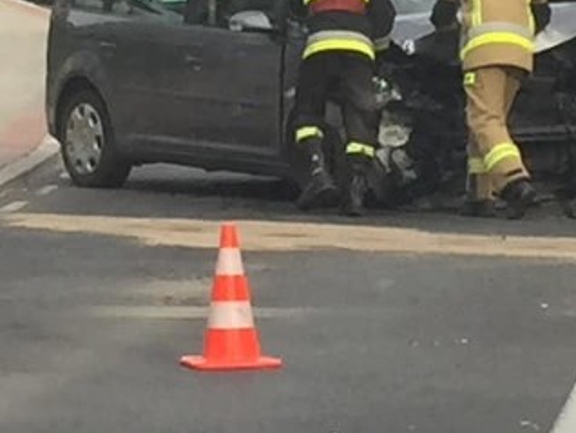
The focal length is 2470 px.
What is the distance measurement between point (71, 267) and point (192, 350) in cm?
269

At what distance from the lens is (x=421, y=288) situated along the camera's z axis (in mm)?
11710

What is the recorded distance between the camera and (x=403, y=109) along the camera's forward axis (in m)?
14.6

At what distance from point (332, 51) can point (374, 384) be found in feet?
16.7

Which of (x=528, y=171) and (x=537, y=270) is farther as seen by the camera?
(x=528, y=171)

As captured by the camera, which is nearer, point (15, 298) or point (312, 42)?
point (15, 298)

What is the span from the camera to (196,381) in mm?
9382

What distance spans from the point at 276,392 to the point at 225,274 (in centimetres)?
68

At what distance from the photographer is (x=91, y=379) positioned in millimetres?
9469

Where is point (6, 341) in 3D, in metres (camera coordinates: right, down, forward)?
(-1.19, 0.53, 10.41)

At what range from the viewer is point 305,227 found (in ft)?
46.6

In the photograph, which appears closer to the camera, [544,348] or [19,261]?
[544,348]

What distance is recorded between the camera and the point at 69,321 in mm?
10953

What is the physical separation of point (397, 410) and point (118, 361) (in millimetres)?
1609

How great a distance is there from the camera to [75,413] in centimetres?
875

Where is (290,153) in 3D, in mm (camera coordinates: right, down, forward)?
(16, -378, 14758)

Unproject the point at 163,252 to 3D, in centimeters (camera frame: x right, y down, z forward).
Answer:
(-67, 19, 1327)

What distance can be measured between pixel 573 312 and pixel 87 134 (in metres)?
6.23

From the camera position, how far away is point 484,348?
32.9ft

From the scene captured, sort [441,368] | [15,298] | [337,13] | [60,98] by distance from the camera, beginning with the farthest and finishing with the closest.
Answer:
[60,98]
[337,13]
[15,298]
[441,368]

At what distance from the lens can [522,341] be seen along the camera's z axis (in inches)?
399

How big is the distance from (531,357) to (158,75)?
650 centimetres

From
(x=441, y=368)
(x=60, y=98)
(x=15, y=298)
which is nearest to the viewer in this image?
(x=441, y=368)
